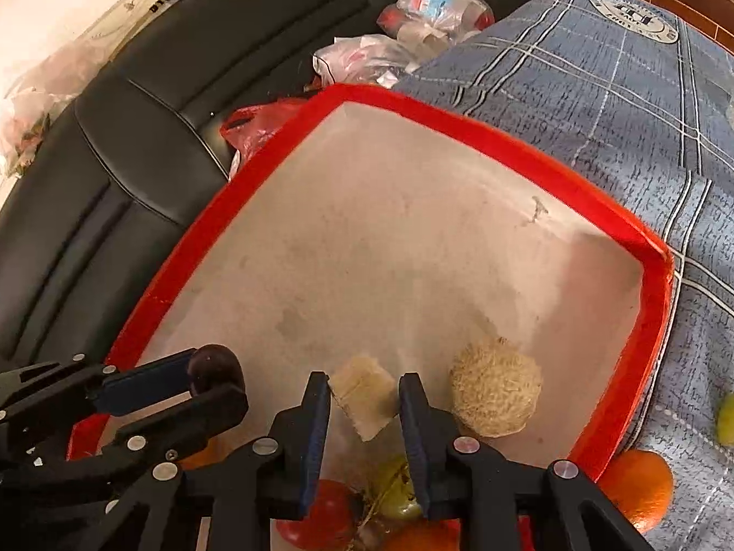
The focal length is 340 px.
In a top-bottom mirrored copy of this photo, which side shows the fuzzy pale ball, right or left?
Right

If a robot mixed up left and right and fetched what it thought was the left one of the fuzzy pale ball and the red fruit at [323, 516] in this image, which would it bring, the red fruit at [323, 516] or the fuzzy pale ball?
The fuzzy pale ball

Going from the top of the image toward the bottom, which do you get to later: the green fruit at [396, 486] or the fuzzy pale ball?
The green fruit

